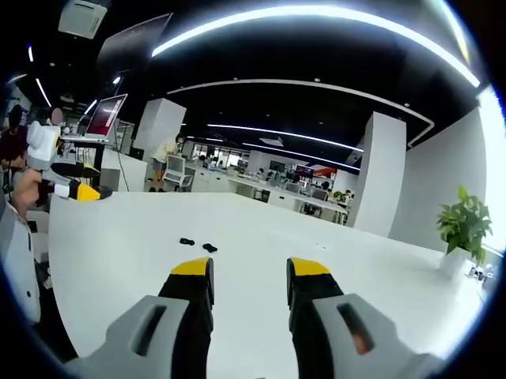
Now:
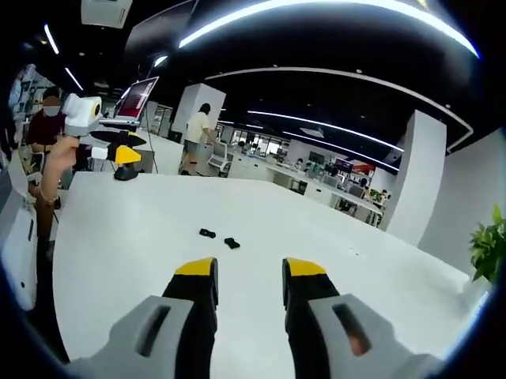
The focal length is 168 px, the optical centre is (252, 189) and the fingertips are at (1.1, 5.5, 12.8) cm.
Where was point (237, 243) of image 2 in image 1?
[215, 248]
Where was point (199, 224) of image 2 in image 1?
[177, 234]
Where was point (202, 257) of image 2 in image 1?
[196, 257]
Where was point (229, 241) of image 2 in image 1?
[207, 246]
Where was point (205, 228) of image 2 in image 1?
[184, 237]
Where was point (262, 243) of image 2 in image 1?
[240, 247]
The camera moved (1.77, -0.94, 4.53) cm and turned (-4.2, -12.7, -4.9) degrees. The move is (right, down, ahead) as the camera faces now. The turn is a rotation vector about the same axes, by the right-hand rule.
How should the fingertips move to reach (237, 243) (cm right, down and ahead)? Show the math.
In image 1: (215, 248)
Lens distortion: too large to triangulate
Depth by eye ≈ 31.3 cm
Right of the camera ≈ -3.0 cm
Down from the camera ≈ 10.7 cm
Offset = (right, down, depth) - fingertips = (-3.0, 10.7, 31.3) - (1.1, 5.5, 12.8) = (-4.1, 5.2, 18.5) cm
Between the fingers? no
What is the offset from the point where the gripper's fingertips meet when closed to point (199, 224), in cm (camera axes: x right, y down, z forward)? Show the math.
In image 1: (177, 234)
Lens distortion: too large to triangulate
Depth by eye ≈ 35.3 cm
Right of the camera ≈ -11.8 cm
Down from the camera ≈ 7.9 cm
Offset = (right, down, depth) - fingertips = (-11.8, 7.9, 35.3) - (1.1, 5.5, 12.8) = (-12.9, 2.4, 22.5) cm
Between the fingers? no
